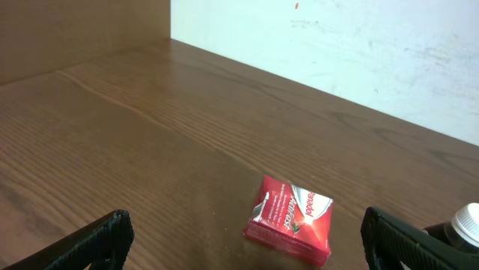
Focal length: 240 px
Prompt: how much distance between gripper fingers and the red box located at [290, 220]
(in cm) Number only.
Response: 17.0

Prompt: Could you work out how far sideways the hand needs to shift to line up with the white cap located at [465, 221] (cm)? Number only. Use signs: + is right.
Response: 17.7

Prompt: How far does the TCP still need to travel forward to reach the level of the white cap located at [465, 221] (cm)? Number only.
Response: 7.1

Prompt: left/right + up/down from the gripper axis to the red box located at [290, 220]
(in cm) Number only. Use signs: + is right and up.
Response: (5.0, -11.5)

